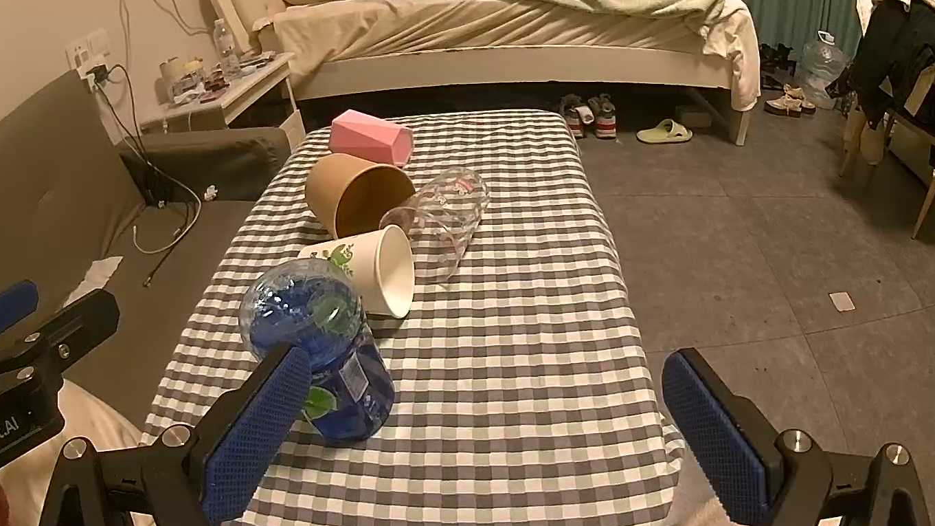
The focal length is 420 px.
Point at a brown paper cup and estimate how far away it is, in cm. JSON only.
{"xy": [356, 183], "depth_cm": 37.0}
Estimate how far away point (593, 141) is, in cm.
159.9
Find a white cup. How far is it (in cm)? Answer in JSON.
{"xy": [376, 258], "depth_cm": 28.9}
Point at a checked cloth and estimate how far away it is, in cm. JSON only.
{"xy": [521, 469], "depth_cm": 22.6}
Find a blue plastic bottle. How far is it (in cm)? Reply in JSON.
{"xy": [307, 304], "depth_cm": 20.5}
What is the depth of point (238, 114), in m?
1.074
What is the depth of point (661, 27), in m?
1.308
